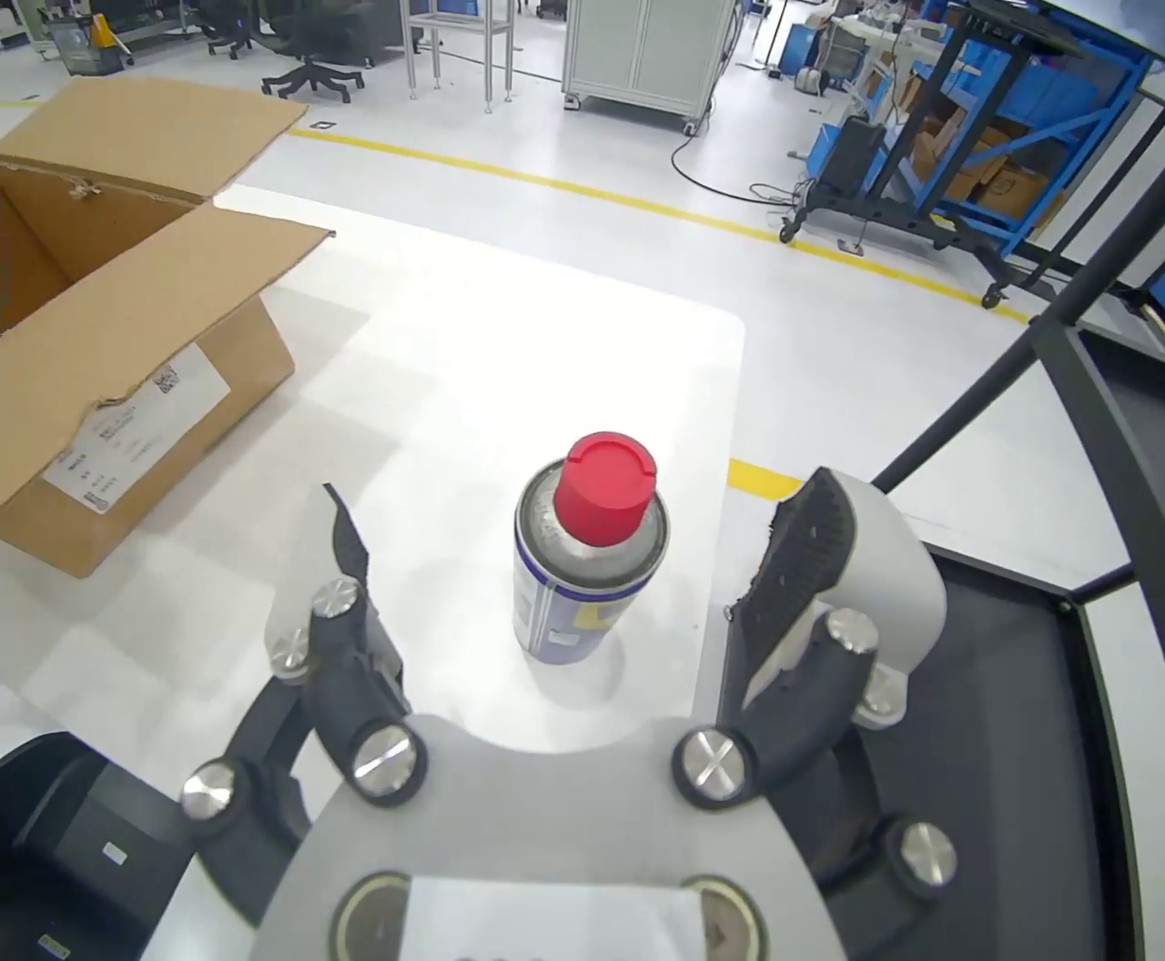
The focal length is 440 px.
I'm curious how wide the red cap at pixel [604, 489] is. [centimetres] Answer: I'd say 3 centimetres.
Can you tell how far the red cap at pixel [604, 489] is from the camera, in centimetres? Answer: Around 15 centimetres.
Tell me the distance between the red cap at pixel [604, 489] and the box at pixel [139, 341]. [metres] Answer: ~0.24 metres
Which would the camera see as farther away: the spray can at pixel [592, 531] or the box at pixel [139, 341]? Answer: The box is further.
